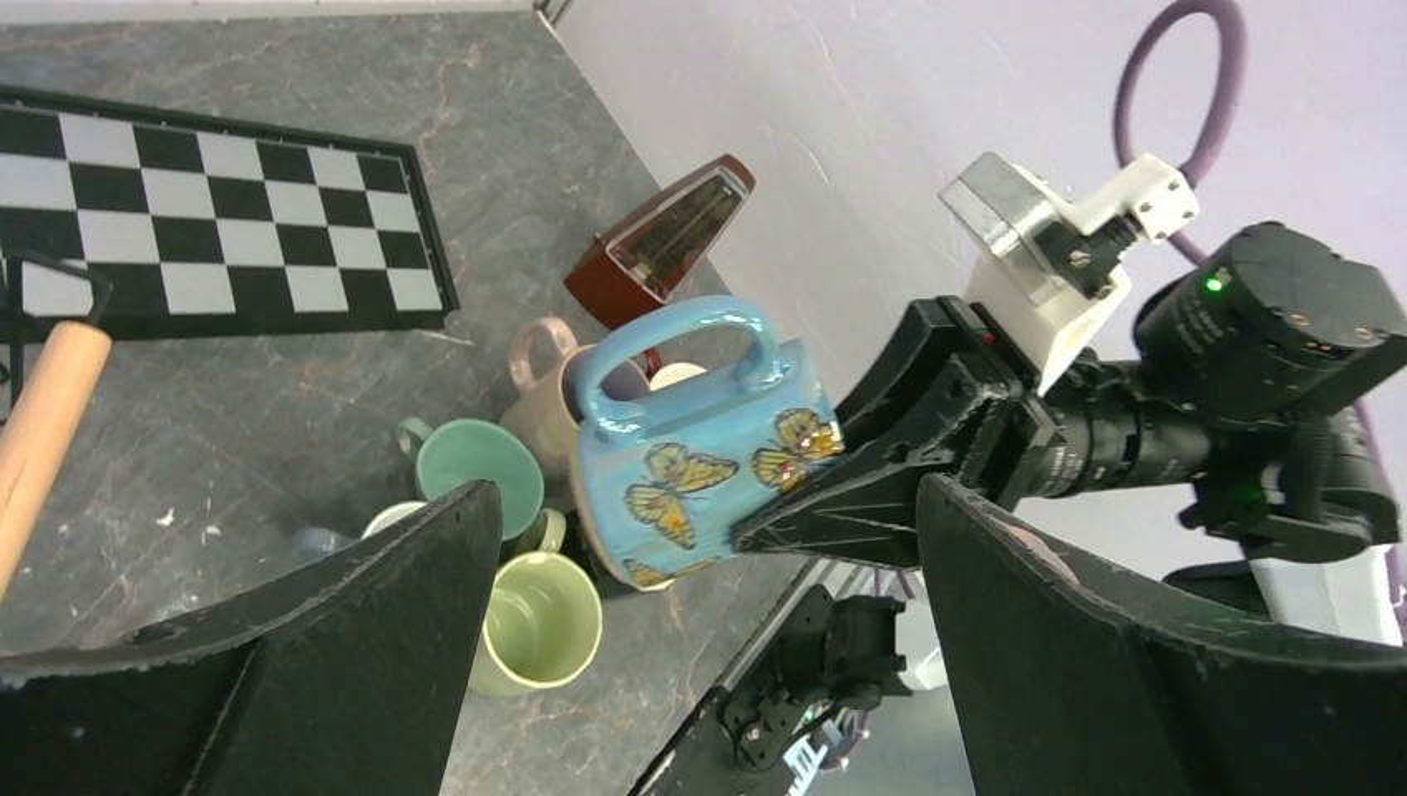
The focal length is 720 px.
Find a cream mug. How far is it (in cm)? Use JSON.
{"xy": [545, 415], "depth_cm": 53.4}
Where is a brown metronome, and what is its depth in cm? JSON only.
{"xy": [642, 256], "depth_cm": 67.9}
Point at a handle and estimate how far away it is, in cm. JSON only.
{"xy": [45, 415], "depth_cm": 26.0}
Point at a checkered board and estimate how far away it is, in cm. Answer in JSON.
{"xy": [251, 228], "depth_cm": 49.8}
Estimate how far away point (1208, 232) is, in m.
0.629
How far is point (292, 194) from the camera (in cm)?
52.6
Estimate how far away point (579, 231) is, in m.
0.754
